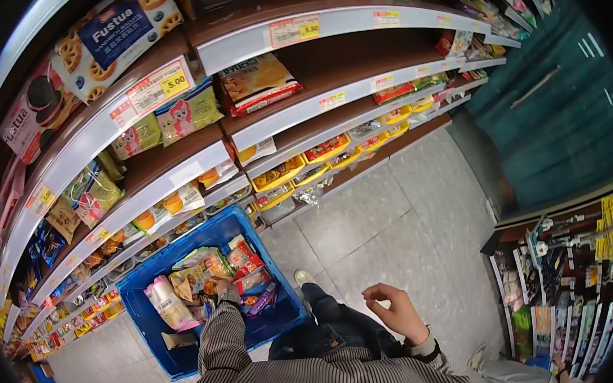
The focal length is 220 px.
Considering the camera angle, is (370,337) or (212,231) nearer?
(370,337)

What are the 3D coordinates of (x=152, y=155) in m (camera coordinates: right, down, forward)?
(-0.296, -0.073, 0.348)

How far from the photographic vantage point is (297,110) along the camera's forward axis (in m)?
0.414

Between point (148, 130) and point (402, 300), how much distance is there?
55.9 centimetres

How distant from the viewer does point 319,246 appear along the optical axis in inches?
53.24

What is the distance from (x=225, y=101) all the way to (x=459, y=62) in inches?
31.75

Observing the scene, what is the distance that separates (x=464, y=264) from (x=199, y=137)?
1.941 meters

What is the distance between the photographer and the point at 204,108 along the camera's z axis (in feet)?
1.107

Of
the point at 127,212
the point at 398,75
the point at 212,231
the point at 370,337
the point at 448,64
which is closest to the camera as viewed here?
the point at 127,212

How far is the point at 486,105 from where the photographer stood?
1.223 metres

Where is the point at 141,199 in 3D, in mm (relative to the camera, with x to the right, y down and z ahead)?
(-312, 10, 335)

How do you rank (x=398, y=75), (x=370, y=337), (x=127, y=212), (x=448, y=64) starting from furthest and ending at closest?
(x=448, y=64)
(x=398, y=75)
(x=370, y=337)
(x=127, y=212)

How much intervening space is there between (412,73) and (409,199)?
1210mm

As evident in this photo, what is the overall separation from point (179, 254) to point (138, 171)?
1.421ft

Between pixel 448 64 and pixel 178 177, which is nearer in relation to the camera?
pixel 178 177

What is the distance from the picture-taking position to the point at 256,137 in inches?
16.05

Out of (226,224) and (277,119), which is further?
(226,224)

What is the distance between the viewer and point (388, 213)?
1.472m

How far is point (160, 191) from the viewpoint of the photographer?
351 mm

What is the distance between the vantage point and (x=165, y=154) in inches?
13.78

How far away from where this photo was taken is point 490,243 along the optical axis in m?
1.406

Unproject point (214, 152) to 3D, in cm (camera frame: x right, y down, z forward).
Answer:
(-16.3, -7.2, 36.7)

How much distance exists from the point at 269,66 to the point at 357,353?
0.583 m
